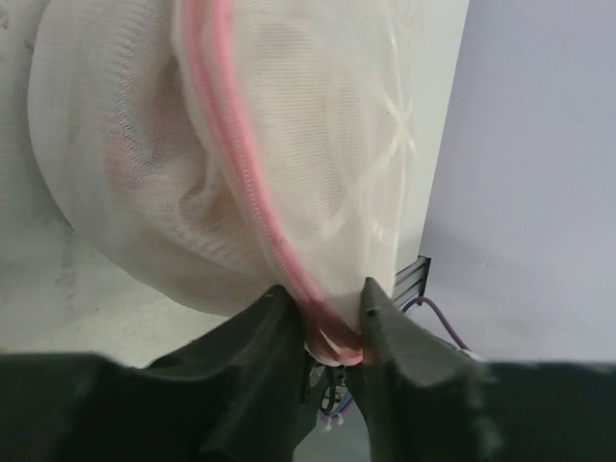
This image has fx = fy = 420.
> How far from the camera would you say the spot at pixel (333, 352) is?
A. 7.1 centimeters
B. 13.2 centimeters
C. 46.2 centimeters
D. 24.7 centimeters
B
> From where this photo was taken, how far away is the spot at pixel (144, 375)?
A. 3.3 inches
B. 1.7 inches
B
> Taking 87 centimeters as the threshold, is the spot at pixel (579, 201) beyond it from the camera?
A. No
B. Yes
A
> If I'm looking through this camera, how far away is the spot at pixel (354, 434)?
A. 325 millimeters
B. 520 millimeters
B
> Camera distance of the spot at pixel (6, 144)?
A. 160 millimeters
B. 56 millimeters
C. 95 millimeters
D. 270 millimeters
A
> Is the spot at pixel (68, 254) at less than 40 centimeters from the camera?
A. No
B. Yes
B
